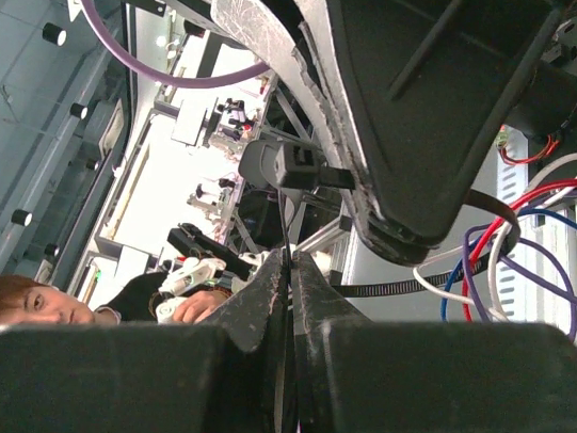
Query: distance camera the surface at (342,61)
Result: about 0.10 m
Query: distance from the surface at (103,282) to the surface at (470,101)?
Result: about 3.66 m
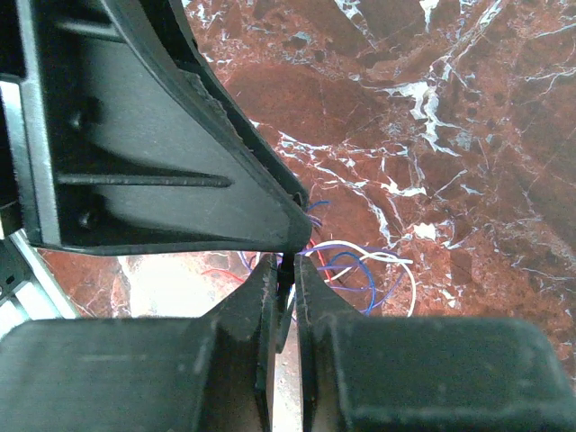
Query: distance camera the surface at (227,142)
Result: about 0.11 m
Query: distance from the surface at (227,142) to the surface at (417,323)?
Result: about 0.09 m
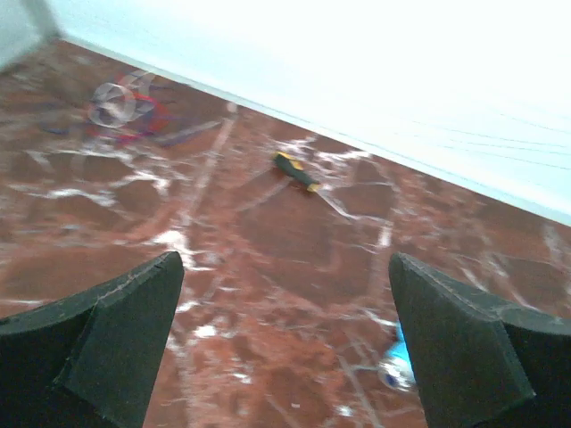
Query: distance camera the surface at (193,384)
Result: about 0.36 m
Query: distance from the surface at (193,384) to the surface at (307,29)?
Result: about 0.49 m
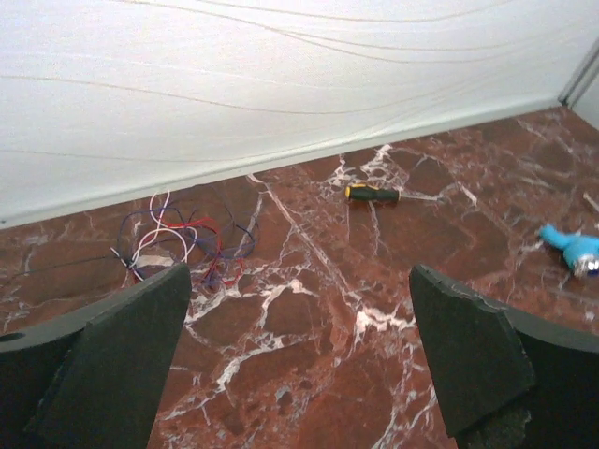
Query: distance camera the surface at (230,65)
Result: about 0.48 m
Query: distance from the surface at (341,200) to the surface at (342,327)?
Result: about 0.21 m
